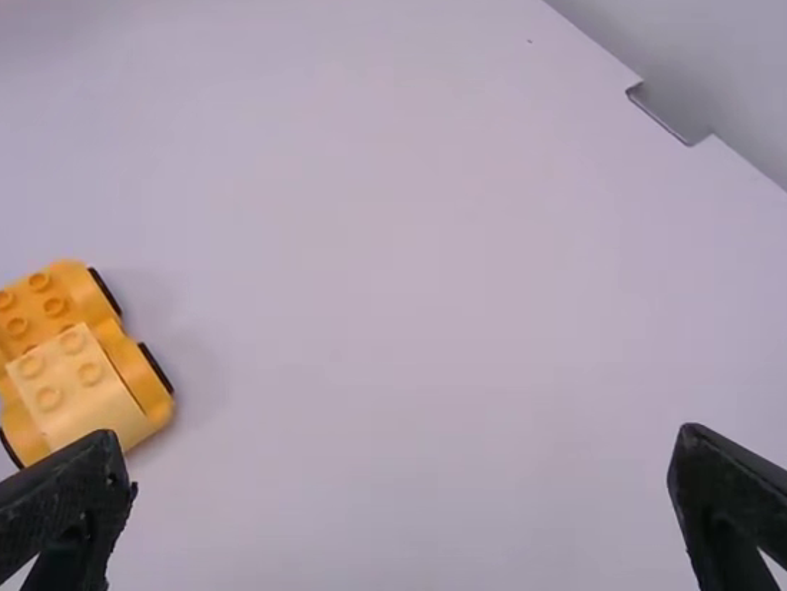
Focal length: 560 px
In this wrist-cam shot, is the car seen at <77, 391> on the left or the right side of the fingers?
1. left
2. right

1. left

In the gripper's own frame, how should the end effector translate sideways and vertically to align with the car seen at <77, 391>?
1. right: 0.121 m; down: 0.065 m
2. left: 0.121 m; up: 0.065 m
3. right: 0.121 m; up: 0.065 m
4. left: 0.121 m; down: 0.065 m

4. left: 0.121 m; down: 0.065 m

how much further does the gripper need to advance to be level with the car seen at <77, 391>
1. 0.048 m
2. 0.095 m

2. 0.095 m

